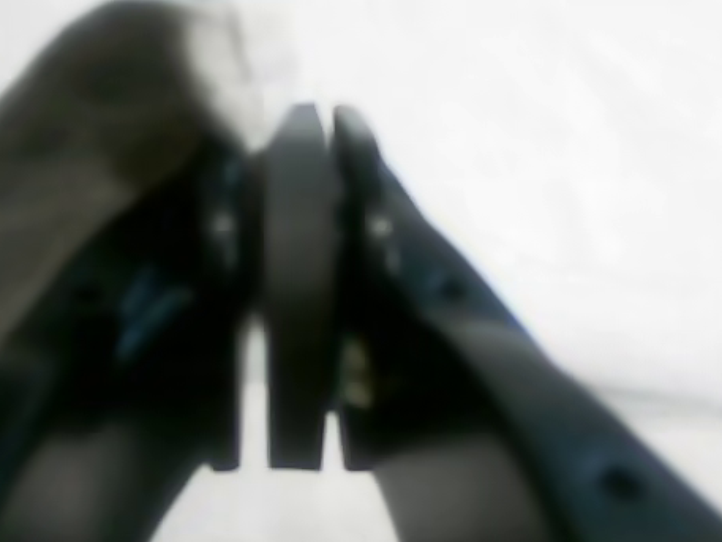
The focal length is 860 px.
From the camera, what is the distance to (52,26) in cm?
17.5

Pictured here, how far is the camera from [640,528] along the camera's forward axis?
0.209 feet

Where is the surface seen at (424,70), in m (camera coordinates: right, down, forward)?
(0.016, -0.053, 0.227)

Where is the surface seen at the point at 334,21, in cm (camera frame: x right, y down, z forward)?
(-0.7, -6.3, 21.3)

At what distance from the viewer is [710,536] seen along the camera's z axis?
0.065 meters

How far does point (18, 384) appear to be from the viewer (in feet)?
0.231

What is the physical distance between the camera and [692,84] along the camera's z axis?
281 mm

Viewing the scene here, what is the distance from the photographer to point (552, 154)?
0.813 ft

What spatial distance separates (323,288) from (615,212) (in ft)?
0.591

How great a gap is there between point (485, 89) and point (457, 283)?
0.522ft

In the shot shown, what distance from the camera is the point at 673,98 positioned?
0.904 ft

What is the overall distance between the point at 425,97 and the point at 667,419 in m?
0.115

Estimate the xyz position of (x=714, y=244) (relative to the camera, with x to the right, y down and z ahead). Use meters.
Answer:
(0.110, -0.009, 0.281)

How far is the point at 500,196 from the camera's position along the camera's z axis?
236 mm

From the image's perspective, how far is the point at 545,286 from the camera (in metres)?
0.242

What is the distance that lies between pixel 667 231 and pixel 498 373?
0.691 ft

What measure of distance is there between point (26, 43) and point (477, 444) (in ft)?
0.460
